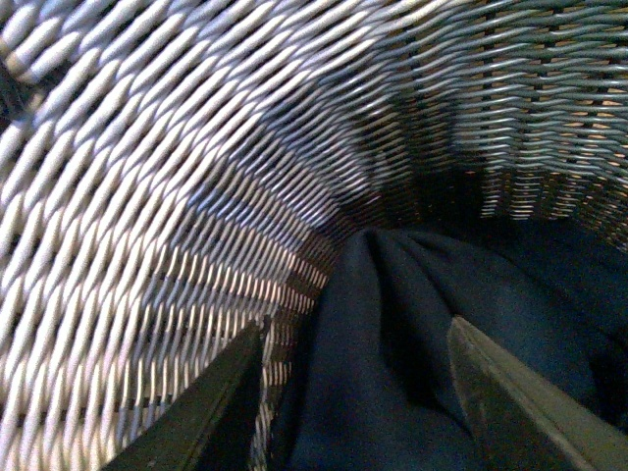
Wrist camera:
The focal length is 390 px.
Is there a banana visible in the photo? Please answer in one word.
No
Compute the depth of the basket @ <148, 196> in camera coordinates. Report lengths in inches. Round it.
Approximately 8 in.
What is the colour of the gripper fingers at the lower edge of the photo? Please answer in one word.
Black
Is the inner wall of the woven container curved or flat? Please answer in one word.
Curved
